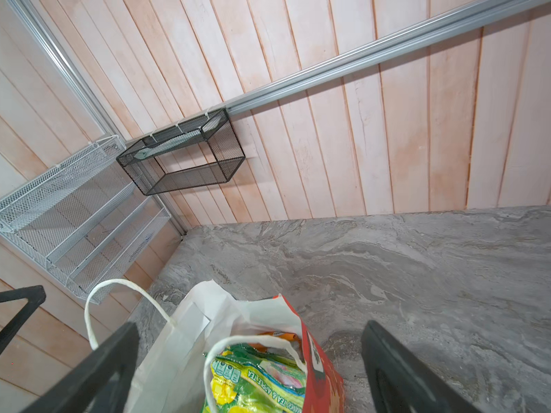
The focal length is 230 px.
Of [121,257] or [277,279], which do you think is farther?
[121,257]

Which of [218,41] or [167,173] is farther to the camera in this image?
[167,173]

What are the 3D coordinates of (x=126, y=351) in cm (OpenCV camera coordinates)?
(-5.3, 4.9, 7.7)

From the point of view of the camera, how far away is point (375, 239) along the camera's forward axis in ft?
1.940

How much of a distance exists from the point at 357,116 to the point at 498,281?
1.224 feet

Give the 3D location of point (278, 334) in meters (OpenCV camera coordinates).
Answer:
(0.001, 0.144, 0.281)

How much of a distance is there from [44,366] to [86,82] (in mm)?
770

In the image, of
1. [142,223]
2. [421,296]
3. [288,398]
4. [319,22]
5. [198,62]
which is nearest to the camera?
[288,398]

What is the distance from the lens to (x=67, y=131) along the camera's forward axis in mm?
613

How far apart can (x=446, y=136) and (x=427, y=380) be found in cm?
55.0

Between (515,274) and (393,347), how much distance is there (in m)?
0.522

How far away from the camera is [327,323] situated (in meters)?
0.480

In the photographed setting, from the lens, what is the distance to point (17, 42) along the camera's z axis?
0.519 metres

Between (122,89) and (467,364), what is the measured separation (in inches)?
37.35

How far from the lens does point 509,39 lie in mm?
397

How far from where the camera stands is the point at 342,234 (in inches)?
25.09

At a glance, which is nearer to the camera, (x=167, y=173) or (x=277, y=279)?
(x=277, y=279)

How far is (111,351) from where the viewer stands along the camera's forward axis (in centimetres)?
6.8

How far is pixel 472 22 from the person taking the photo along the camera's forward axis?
1.167 ft

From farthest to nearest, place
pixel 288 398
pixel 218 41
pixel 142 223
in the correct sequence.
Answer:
1. pixel 142 223
2. pixel 218 41
3. pixel 288 398

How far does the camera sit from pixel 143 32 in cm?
52.4

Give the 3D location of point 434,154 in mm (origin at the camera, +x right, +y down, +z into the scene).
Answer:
(328, -103, 525)

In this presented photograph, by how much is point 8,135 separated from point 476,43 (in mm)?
1000
